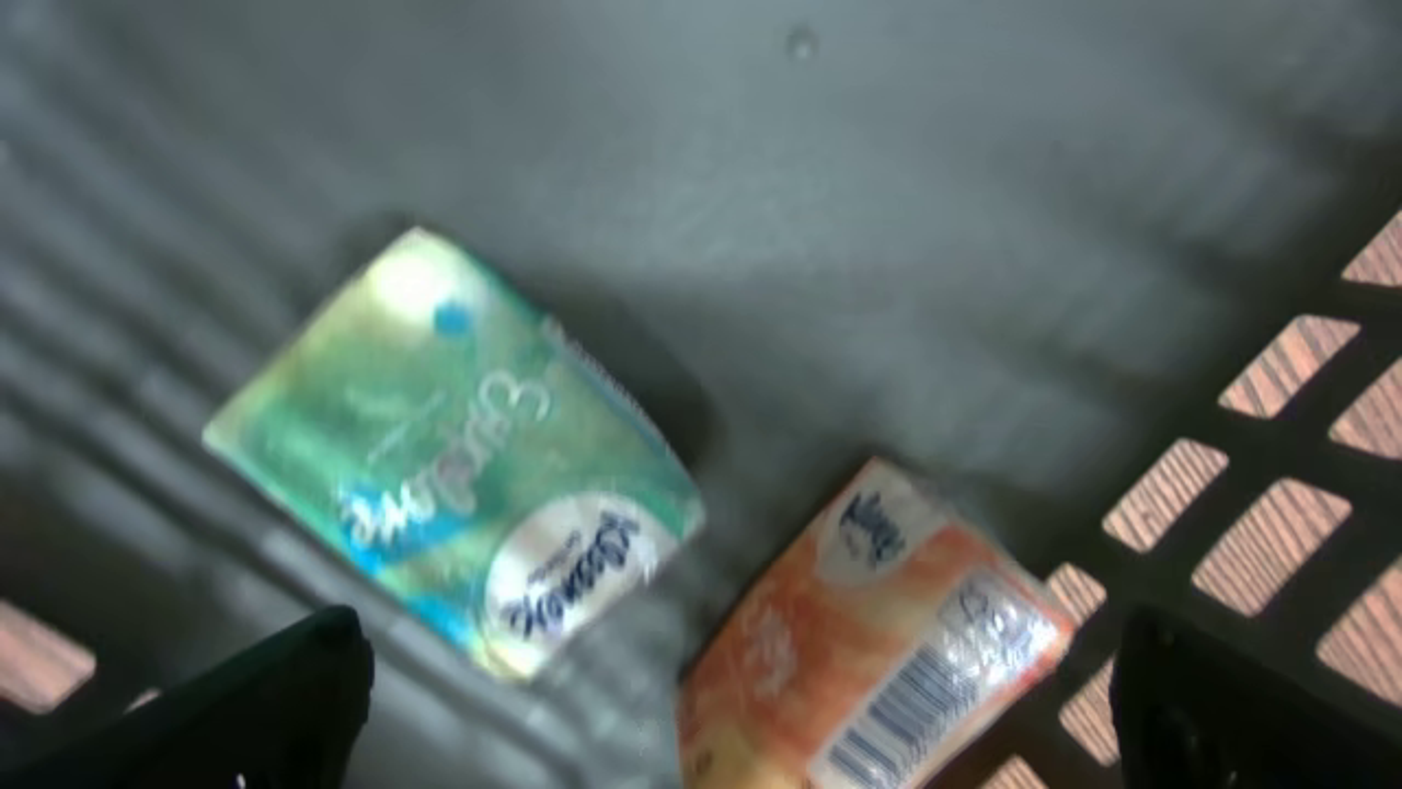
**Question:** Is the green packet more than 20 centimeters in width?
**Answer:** No

